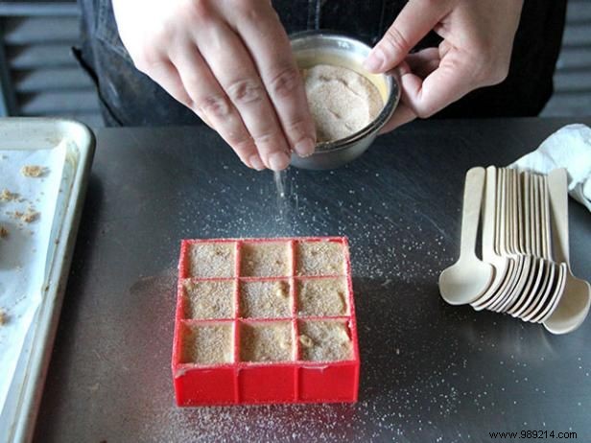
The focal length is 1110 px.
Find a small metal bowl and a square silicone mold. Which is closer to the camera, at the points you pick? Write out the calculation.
Small metal bowl: at (349, 59), depth ≈ 75.2 cm
Square silicone mold: at (266, 321), depth ≈ 66.3 cm
Depths: 66.3 < 75.2
Closer to the camera: square silicone mold
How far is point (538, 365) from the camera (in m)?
0.689
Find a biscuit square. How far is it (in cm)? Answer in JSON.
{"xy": [324, 340], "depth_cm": 65.6}
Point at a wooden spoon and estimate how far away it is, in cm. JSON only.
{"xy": [574, 286], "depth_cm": 71.0}
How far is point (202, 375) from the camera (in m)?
0.643
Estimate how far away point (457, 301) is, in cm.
71.1
